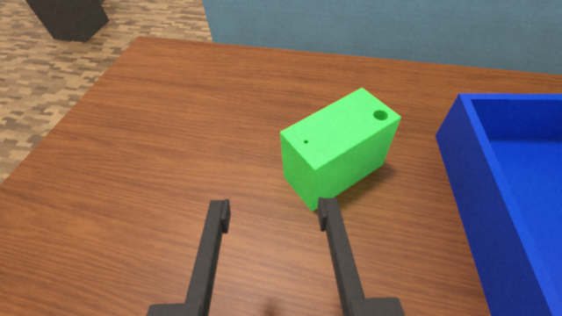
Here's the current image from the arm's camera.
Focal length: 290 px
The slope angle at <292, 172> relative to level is 90 deg.
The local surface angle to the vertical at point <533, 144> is 90 deg.
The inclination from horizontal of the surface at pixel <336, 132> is 0 deg.
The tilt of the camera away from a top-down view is 37 deg.
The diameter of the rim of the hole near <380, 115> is 13 mm.
